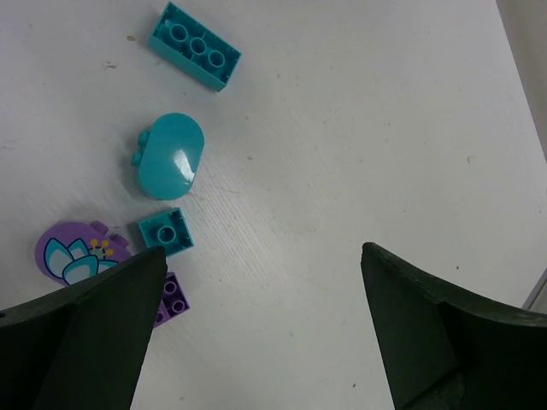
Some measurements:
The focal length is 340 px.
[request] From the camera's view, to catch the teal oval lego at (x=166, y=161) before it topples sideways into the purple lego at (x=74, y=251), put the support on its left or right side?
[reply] left
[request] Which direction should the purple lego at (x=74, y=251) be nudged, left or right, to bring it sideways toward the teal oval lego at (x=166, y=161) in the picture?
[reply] right
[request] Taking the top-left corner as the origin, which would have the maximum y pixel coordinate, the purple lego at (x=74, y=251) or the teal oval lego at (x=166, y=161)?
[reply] the purple lego
